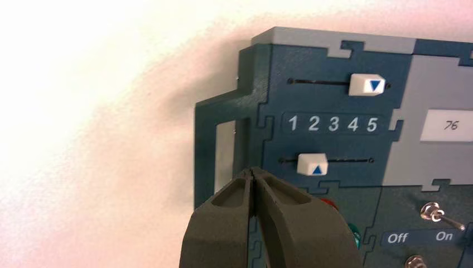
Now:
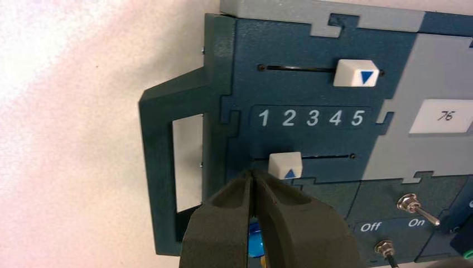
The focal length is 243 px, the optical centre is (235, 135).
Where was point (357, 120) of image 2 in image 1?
[371, 126]
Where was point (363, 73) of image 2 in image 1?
[372, 82]
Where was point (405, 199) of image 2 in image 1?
[427, 207]
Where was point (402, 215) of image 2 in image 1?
[428, 226]
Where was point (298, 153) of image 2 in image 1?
[323, 154]
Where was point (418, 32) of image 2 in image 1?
[412, 54]
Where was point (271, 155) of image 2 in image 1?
[300, 155]
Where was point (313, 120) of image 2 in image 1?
[334, 126]
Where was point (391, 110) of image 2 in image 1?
[400, 119]
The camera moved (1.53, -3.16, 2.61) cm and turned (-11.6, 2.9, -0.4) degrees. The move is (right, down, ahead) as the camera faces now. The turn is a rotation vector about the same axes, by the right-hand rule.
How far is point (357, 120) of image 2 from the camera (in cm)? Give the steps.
Match in image 1: (371, 126)
Lens distortion: small
Corrected for the turn = (371, 126) rotated by (11.6, -2.9, 0.4) degrees = (359, 78)
Parallax in y = 78 − 120 = -42 px
Pixels from centre = 78 − 135 = -57 px
Depth = (focal length × move down − pixels from centre × move ahead) ÷ parallax = (243 × (-3.16) − (-57) × 2.61) ÷ (-42) = (-767.88 − (-148.77)) ÷ (-42) = -619.11 ÷ (-42) = 14.7 cm
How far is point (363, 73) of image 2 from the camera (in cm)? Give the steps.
Match in image 1: (372, 82)
Lens distortion: small
Corrected for the turn = (372, 82) rotated by (11.6, -2.9, 0.4) degrees = (365, 31)
Parallax in y = 31 − 73 = -42 px
Pixels from centre = 31 − 135 = -104 px
Depth = (focal length × move down − pixels from centre × move ahead) ÷ parallax = (243 × (-3.16) − (-104) × 2.61) ÷ (-42) = (-767.88 − (-271.44)) ÷ (-42) = -496.44 ÷ (-42) = 11.8 cm
